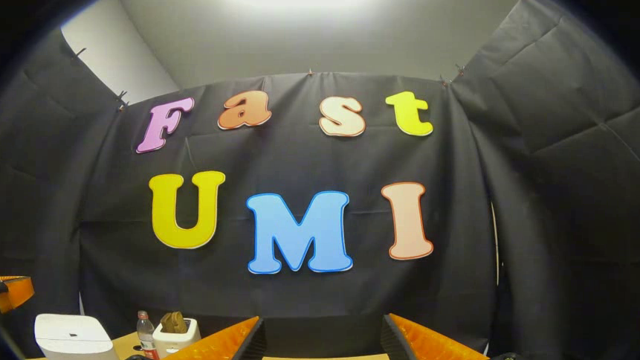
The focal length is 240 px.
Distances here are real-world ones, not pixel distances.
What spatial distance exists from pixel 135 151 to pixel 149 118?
0.784 ft

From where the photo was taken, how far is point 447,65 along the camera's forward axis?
2.115m

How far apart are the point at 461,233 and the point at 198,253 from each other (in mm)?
987

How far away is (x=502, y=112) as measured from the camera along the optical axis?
76.4 cm

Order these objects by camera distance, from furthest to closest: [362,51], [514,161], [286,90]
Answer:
[362,51] > [286,90] > [514,161]

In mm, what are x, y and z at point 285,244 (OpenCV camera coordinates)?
(-118, 241, 769)

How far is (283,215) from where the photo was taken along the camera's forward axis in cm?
81.2

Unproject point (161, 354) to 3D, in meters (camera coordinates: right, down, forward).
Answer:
(-0.430, 0.488, 0.358)

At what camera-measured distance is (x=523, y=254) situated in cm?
56.8

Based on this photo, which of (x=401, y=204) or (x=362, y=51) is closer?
(x=401, y=204)

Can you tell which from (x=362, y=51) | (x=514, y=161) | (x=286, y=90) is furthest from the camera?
(x=362, y=51)

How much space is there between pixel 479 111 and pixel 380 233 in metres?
0.816

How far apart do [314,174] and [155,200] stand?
67.3 cm

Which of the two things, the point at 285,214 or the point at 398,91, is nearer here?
the point at 285,214

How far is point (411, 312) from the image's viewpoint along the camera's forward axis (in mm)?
665

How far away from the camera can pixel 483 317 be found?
24.08 inches

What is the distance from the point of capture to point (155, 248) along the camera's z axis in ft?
2.472

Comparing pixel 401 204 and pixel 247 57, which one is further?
pixel 247 57

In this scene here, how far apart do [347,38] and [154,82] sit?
8.187 ft

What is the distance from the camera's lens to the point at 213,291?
68.9cm

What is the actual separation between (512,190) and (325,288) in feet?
2.666

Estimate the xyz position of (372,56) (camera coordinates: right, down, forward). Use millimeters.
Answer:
(553, -1587, 2297)

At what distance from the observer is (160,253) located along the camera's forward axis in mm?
748
